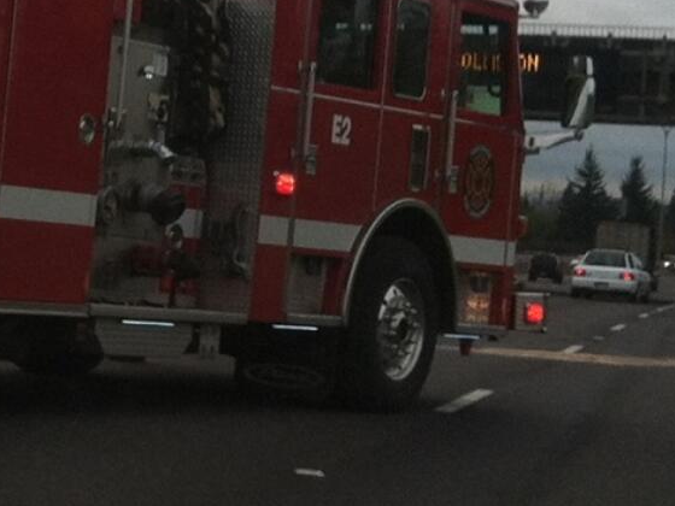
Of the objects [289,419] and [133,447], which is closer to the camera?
[133,447]

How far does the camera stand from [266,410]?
13.7 metres

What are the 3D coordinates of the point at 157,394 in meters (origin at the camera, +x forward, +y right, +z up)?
(14.14, -1.12, -0.88)

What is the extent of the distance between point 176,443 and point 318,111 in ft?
9.39

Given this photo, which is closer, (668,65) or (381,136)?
(381,136)

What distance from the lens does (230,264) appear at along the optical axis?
42.6 feet

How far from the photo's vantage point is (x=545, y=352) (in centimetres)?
2487

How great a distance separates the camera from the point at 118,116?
1202 centimetres

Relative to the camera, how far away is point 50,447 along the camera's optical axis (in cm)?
1058

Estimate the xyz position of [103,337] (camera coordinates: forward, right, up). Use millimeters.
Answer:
(12093, -1245, -453)

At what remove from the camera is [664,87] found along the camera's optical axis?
57685 millimetres

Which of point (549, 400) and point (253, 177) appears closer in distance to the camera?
point (253, 177)

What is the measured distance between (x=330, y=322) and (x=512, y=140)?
2549 millimetres

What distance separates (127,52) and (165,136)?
0.75 m

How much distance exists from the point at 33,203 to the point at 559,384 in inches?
321

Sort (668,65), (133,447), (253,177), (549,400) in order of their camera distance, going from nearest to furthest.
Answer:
(133,447)
(253,177)
(549,400)
(668,65)

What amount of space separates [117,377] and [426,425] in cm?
270

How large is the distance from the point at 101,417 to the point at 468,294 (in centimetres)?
361

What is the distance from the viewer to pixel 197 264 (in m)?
12.9

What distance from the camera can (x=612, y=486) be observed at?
432 inches

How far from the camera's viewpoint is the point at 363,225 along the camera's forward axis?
1387 centimetres

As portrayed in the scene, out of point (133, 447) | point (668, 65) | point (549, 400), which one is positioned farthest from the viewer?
point (668, 65)

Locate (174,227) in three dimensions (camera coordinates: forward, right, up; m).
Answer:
(12.74, -0.91, 0.14)
